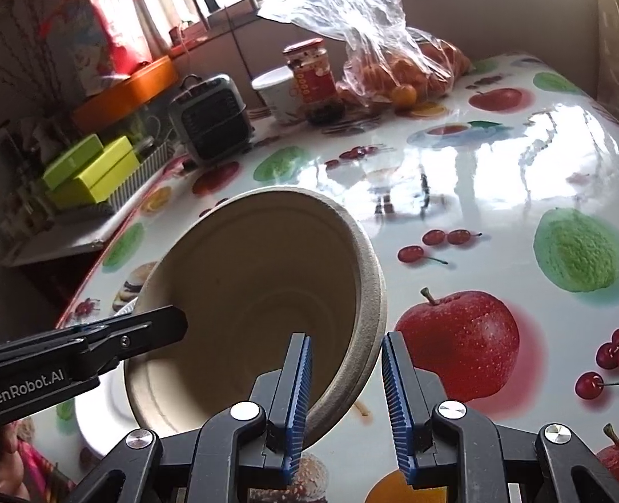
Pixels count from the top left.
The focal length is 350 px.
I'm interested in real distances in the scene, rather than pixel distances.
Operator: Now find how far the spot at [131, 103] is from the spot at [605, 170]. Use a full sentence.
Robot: The spot at [605, 170] and the spot at [131, 103] sit about 88.2 cm from each other.
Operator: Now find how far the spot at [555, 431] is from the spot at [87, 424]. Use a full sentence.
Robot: The spot at [87, 424] and the spot at [555, 431] sit about 31.2 cm from each other.
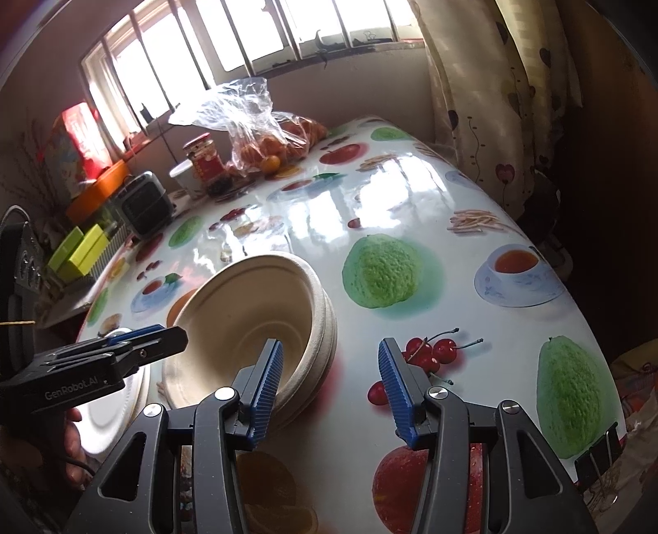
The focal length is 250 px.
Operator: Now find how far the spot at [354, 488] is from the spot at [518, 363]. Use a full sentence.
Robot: The spot at [518, 363] and the spot at [354, 488] sit about 13.4 cm from each other.
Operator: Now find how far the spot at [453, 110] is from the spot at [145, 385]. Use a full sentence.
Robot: The spot at [145, 385] and the spot at [453, 110] sit about 64.3 cm from each other.
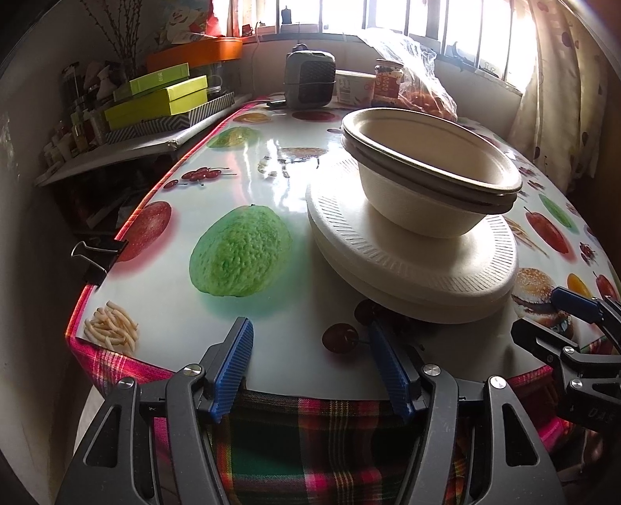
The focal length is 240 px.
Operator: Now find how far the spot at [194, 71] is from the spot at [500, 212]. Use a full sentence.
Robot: The spot at [500, 212] and the spot at [194, 71] sit about 75.6 cm from each other.
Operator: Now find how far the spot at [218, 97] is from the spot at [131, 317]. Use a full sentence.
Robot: The spot at [131, 317] and the spot at [218, 97] sit about 63.0 cm from each other.
